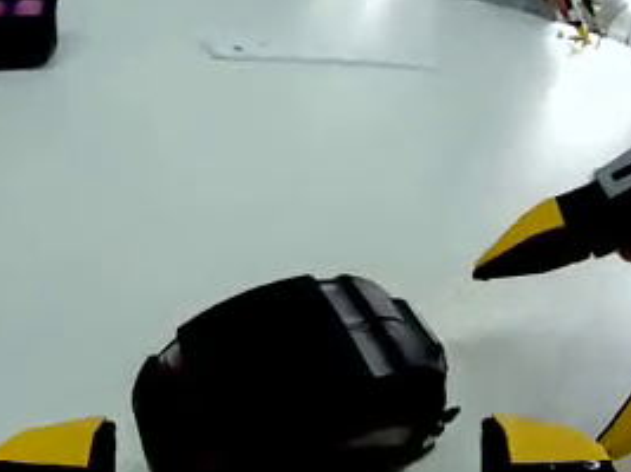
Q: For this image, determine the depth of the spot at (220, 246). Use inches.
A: Approx. 10 in.
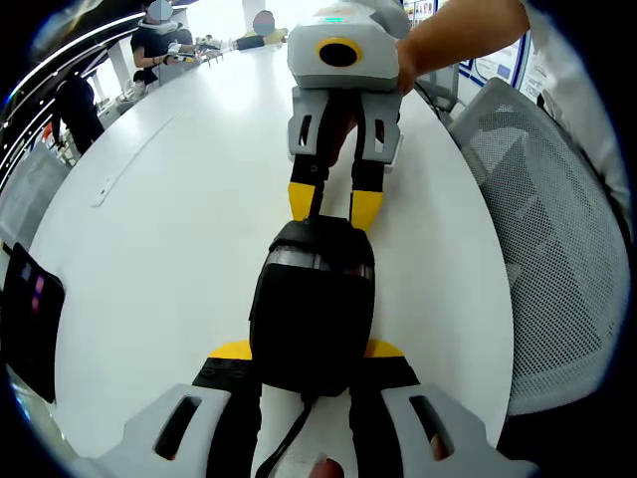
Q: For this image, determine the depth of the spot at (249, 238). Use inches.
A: Approx. 7 in.
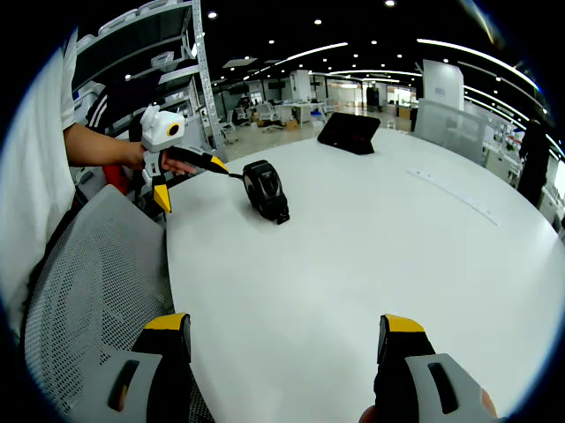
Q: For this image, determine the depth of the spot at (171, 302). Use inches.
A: Approx. 9 in.
